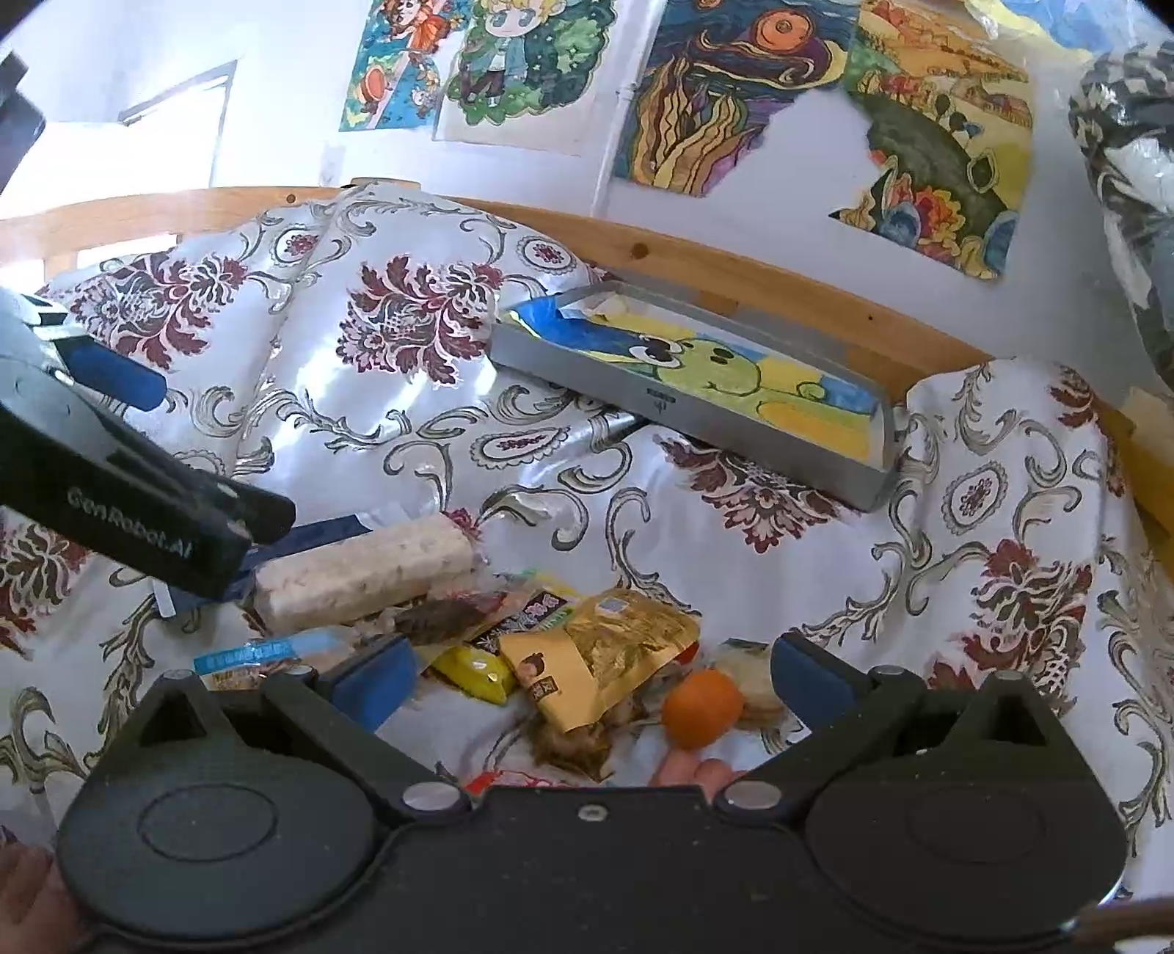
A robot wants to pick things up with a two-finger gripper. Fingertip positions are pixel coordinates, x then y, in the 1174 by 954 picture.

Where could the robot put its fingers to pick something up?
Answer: [[648, 686], [748, 743]]

